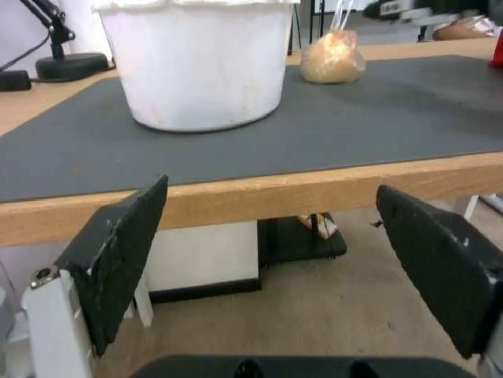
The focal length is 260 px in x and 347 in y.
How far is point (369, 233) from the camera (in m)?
1.406
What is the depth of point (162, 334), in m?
1.023
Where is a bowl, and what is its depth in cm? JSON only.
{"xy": [199, 63], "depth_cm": 24.6}
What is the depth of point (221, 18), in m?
0.232
